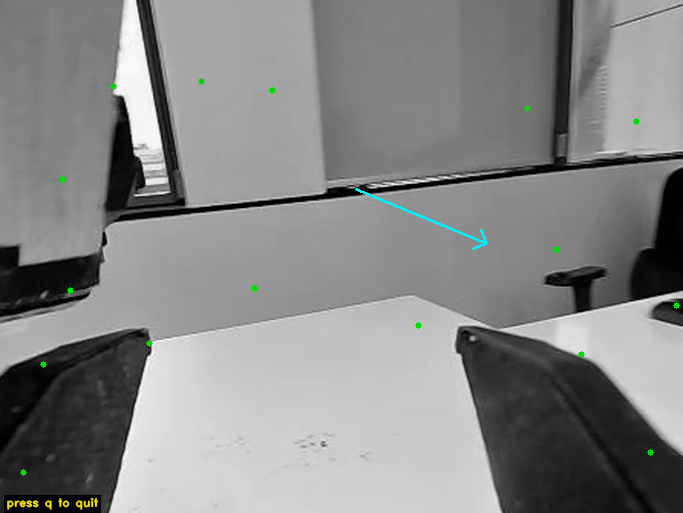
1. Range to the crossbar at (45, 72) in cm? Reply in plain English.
Depth: 9.5 centimeters.
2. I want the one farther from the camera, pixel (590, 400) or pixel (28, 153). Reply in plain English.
I'd go with pixel (28, 153).
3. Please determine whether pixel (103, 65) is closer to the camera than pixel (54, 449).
No
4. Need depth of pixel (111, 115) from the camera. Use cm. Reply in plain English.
I'd estimate 10.8 centimeters.
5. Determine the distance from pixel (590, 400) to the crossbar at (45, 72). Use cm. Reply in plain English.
About 11.4 centimeters apart.
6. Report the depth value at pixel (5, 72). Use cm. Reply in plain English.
It's 9.1 centimeters away.
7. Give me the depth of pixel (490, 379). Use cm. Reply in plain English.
Estimated at 8.7 centimeters.
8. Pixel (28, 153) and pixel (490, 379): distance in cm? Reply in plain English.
10.8 centimeters or so.
